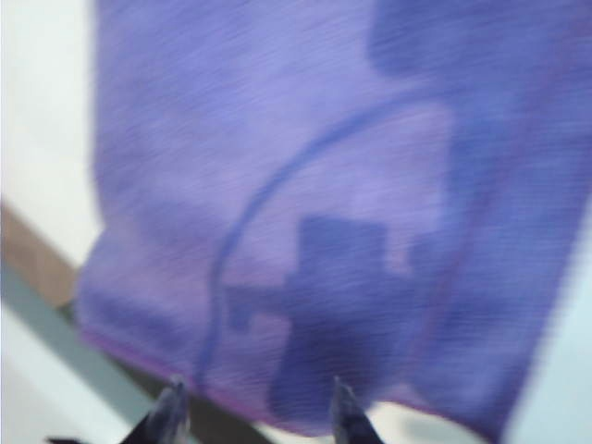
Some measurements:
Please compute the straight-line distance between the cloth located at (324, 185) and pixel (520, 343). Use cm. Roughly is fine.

Around 7 cm

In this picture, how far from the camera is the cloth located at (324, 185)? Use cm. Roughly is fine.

Around 13 cm

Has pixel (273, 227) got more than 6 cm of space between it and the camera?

Yes

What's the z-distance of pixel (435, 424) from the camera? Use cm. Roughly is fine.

Around 14 cm

